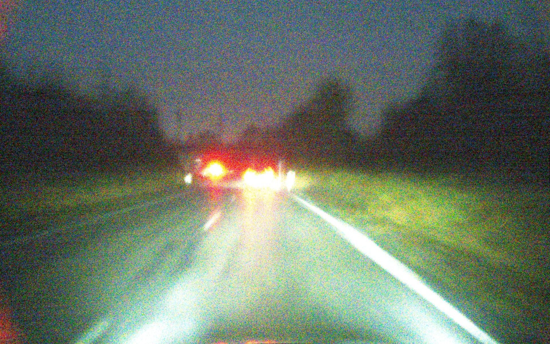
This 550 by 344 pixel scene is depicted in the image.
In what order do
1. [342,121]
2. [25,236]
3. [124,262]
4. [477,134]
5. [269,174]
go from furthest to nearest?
[342,121] → [269,174] → [477,134] → [25,236] → [124,262]

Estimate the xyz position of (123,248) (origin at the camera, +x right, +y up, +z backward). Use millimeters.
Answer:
(-3066, -1479, -9094)

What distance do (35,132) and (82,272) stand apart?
18.4m

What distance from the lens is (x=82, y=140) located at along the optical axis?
28.0m

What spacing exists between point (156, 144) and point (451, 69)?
37.1 metres

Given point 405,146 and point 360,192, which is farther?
point 360,192

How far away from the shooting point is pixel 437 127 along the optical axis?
2486 cm

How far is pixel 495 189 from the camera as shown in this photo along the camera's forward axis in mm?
15416

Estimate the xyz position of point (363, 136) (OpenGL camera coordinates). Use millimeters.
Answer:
(6572, 2420, -36369)

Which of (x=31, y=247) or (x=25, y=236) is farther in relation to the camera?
(x=25, y=236)

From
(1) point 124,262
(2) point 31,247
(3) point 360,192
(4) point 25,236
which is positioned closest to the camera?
(1) point 124,262

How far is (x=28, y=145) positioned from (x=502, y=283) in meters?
21.4

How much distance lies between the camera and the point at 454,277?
678 cm

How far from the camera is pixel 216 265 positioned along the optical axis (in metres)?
7.38

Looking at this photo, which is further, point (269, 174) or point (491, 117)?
point (269, 174)

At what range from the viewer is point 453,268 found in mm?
7613

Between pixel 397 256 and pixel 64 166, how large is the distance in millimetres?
20500

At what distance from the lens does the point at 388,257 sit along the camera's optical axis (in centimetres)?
832

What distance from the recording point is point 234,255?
827 cm

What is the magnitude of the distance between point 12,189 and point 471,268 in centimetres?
1673

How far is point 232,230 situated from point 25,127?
15.4 m

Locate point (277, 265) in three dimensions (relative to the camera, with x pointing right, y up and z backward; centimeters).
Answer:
(-3, -147, -739)

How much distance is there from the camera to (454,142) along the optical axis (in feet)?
64.6
